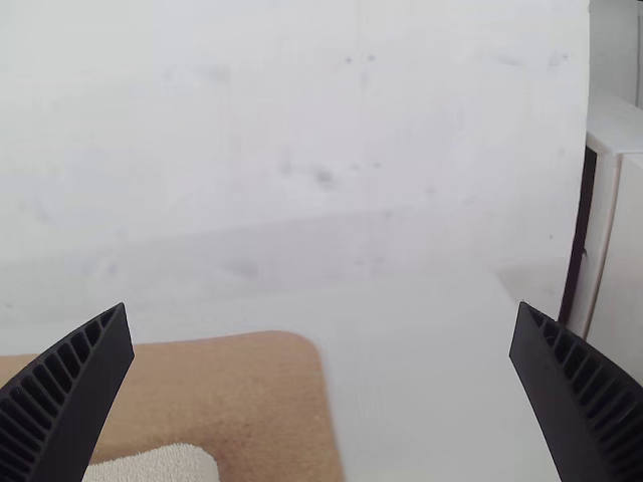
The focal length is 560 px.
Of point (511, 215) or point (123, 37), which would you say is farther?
point (511, 215)

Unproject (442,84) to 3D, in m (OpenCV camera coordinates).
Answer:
(0.148, -0.220, 0.680)

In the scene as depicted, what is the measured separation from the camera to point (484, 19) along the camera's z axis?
642 millimetres

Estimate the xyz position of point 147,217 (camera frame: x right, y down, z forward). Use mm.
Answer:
(-243, -48, 708)

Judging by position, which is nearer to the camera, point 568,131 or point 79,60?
point 79,60

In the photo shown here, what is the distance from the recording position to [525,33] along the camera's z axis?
659mm

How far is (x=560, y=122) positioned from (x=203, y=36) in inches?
20.21

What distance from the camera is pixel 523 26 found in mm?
653

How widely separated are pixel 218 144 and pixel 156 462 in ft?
1.448

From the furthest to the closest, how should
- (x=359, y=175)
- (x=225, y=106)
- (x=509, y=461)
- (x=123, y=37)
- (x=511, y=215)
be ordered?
(x=511, y=215)
(x=359, y=175)
(x=225, y=106)
(x=123, y=37)
(x=509, y=461)

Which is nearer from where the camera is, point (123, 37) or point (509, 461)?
point (509, 461)

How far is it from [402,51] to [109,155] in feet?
1.303

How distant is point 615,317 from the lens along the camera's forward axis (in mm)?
789

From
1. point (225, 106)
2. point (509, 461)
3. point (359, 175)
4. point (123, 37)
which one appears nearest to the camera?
point (509, 461)

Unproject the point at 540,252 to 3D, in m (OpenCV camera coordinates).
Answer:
(0.341, -0.001, 0.839)

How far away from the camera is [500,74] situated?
0.683 m

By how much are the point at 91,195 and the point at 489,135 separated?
549 mm

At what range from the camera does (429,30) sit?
0.641 meters

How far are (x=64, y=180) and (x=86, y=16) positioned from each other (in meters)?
0.225

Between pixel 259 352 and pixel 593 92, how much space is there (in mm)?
963

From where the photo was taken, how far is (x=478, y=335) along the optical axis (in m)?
0.433

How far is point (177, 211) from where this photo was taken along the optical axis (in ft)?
2.333

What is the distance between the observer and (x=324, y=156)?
0.705 meters
